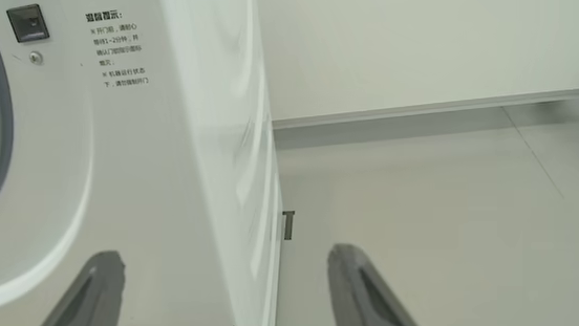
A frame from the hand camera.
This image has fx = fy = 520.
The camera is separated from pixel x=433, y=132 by 109.5 cm.
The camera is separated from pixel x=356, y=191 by 94.7 cm.
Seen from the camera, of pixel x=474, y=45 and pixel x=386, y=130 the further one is pixel x=386, y=130.
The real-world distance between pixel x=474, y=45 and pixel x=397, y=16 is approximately 14.9 cm.
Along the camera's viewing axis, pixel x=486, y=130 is 108.3 cm out.
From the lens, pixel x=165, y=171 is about 35.6 cm away.
